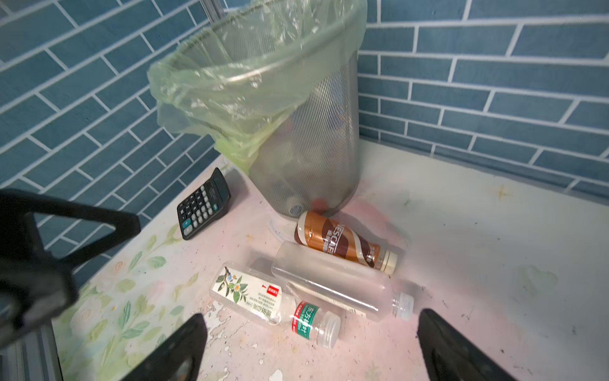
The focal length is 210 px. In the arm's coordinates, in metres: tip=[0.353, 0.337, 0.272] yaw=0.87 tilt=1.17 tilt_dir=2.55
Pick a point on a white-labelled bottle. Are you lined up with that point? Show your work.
White-labelled bottle: at (345, 283)
Where the gripper would land, going straight down: (356, 365)
Gap right in the picture ≈ 0.003 m
Gap up in the picture ≈ 0.083 m
Picture right, in the arm's axes = (cos(yaw), sin(yaw)) = (cos(0.87), sin(0.87)) = (0.645, 0.764)
Picture up, in the arm's axes = (-sin(yaw), cos(yaw)) = (-0.764, 0.645)
Move = gap right × picture right + gap up × picture up = 0.003 × (0.645, 0.764) + 0.083 × (-0.764, 0.645) = (-0.061, 0.056) m
Goal = tip + move = (0.353, 0.337) + (-0.061, 0.056) = (0.292, 0.393) m
Length of the move = √((-0.061)² + 0.056²) = 0.083 m
Lined up (within 0.02 m)? 0.083 ≥ 0.02, so no
